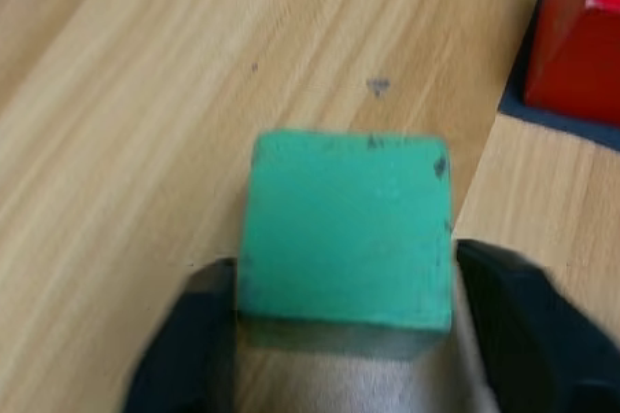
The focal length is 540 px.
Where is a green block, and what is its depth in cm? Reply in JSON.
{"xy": [346, 243], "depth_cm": 11.4}
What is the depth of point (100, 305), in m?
0.151
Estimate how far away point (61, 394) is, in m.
0.143
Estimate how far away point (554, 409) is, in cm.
8.4
